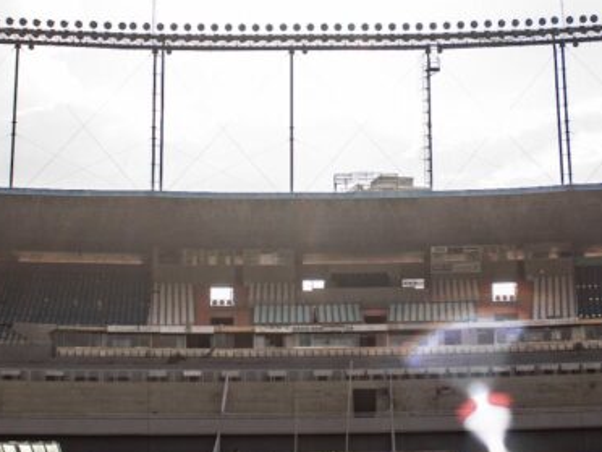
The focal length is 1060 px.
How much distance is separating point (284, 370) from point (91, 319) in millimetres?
10498

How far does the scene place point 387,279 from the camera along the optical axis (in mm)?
43982

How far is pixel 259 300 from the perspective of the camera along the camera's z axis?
43.6 m

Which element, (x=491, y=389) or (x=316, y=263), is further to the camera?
(x=316, y=263)

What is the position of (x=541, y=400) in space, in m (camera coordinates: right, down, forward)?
(7.41, 5.34, 32.64)

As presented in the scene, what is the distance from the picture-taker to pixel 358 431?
33.1 metres

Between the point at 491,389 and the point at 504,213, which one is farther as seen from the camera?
the point at 504,213

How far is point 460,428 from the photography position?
3254 centimetres

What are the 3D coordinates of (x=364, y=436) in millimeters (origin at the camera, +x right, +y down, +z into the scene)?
(2007, 6420, 33064)

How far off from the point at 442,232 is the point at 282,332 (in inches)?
350

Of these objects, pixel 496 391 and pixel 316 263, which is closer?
pixel 496 391

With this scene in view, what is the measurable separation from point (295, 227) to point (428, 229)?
5281mm

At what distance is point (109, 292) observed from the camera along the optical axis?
43.6m

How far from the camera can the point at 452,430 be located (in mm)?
32564

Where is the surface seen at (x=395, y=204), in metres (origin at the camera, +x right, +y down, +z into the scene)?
(3.71, -0.84, 41.09)

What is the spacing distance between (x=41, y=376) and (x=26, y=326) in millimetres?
5391

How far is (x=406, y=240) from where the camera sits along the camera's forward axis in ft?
141

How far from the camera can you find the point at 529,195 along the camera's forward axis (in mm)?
40295

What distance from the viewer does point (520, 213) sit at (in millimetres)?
41050

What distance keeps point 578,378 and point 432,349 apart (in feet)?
17.5

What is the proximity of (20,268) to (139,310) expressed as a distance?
5.49 meters
